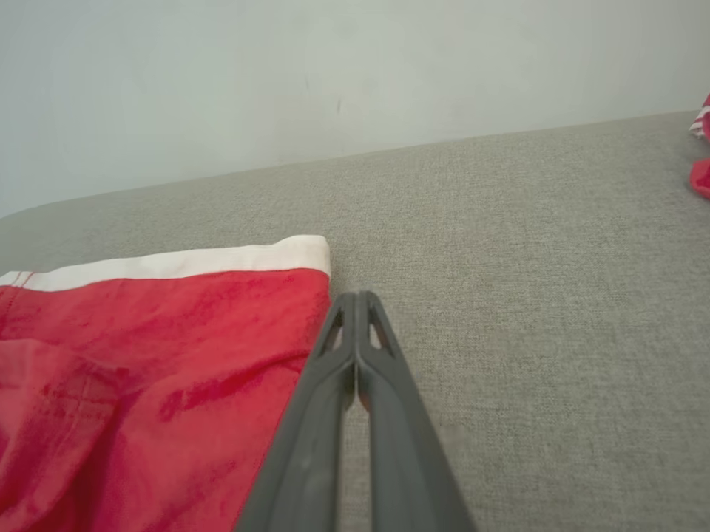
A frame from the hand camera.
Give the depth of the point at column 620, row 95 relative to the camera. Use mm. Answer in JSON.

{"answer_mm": 417}

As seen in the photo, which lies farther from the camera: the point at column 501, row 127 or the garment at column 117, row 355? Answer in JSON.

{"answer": "point at column 501, row 127"}

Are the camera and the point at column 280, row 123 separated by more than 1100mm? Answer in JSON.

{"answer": false}

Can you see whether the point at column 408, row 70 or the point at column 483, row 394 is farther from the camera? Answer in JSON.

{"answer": "point at column 408, row 70"}

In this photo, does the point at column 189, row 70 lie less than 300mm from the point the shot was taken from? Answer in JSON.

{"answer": false}

